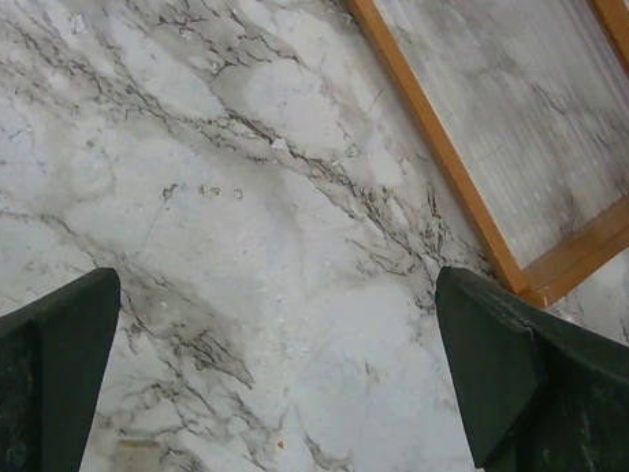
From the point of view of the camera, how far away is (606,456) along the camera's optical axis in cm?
7.3

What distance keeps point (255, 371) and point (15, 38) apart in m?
0.209

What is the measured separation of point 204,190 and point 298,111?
71 millimetres

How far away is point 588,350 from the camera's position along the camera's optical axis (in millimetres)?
88

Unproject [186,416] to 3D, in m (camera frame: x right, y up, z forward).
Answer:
(-0.064, -0.090, 0.272)

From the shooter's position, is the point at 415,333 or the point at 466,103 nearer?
the point at 415,333

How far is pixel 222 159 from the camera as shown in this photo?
288mm

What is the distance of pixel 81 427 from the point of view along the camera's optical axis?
123 millimetres

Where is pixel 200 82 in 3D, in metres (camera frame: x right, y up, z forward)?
(-0.062, 0.083, 0.288)

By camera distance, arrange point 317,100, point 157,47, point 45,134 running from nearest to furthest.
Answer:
point 45,134 → point 157,47 → point 317,100

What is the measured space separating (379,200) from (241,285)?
0.094 metres

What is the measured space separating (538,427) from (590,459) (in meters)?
0.016

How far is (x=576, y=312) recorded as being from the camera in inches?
13.77

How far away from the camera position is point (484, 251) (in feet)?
1.036

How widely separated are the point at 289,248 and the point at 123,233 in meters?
0.087

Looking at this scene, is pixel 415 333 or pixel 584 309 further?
pixel 584 309

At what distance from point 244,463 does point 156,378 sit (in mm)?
63

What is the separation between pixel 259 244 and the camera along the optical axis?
0.291 meters

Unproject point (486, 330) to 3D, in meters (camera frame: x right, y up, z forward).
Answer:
(0.036, -0.020, 0.114)

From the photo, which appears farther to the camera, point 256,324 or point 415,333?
point 415,333

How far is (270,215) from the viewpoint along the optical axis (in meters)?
0.294

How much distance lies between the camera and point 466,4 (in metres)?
0.344

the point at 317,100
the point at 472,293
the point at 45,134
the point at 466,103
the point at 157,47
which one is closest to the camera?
the point at 472,293
